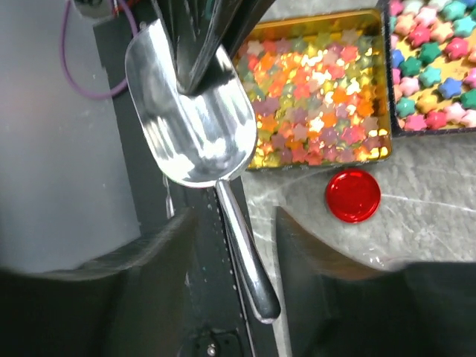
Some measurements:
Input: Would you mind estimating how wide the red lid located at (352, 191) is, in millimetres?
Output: Approx. 64 mm.
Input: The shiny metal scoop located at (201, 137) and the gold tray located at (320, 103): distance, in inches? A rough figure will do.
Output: Approx. 9 in.
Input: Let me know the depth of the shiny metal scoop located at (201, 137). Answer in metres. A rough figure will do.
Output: Approx. 0.17 m.
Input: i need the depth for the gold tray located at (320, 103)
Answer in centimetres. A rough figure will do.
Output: Approx. 36 cm.
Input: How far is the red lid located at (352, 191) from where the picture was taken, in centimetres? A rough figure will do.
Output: Approx. 36 cm.
